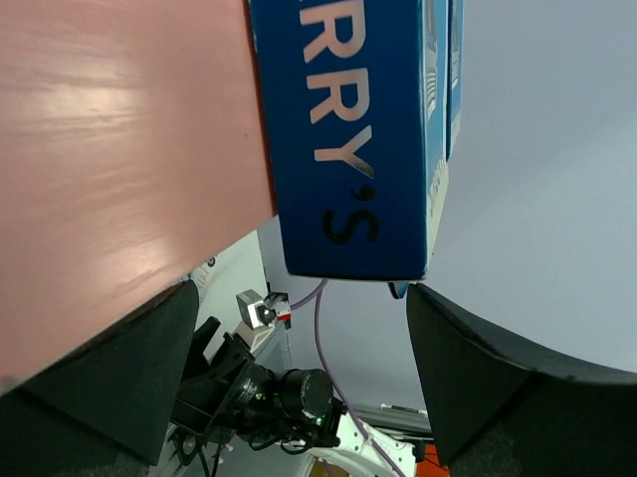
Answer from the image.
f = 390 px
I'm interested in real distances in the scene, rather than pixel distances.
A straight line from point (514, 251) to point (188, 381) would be 0.583 meters long.
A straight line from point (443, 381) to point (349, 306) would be 0.775 meters long.
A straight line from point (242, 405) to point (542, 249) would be 0.562 meters long.
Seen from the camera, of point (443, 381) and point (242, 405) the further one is point (242, 405).
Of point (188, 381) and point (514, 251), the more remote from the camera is point (514, 251).
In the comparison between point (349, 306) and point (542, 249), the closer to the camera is point (542, 249).
